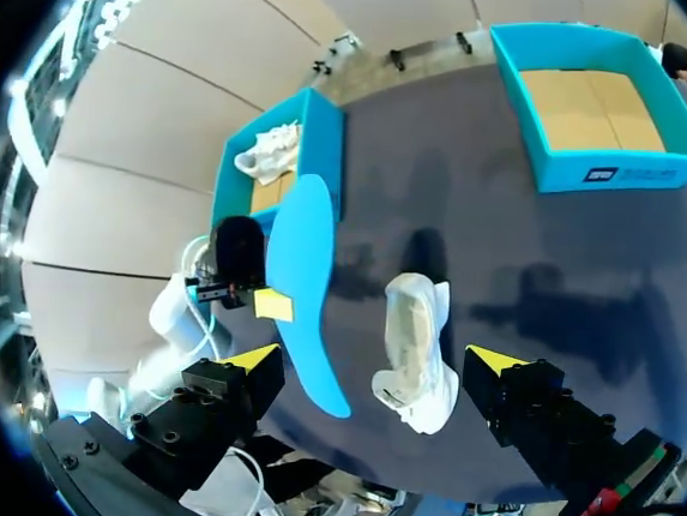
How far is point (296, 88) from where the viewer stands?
1.919 meters

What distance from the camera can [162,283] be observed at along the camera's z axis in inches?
50.40

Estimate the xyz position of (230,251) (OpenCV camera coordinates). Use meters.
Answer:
(-0.137, -0.008, 0.284)

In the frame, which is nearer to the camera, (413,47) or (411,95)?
(411,95)

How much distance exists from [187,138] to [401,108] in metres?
1.688

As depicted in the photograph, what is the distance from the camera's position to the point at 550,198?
31.0 cm

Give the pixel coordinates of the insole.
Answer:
(303, 287)

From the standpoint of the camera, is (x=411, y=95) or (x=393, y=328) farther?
(x=411, y=95)

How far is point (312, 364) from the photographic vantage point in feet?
0.754

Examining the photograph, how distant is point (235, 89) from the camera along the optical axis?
154.8 cm

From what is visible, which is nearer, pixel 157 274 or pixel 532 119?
pixel 532 119

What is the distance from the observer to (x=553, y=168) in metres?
0.233

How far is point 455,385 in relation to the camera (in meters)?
0.368

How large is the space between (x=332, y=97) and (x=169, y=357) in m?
2.032

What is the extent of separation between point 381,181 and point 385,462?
24.77 inches

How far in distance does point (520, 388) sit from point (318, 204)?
196 mm

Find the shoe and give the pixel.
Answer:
(415, 346)

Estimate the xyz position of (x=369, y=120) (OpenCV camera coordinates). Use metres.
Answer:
(0.056, -0.332, 0.545)

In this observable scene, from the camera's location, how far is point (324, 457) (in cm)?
53.1
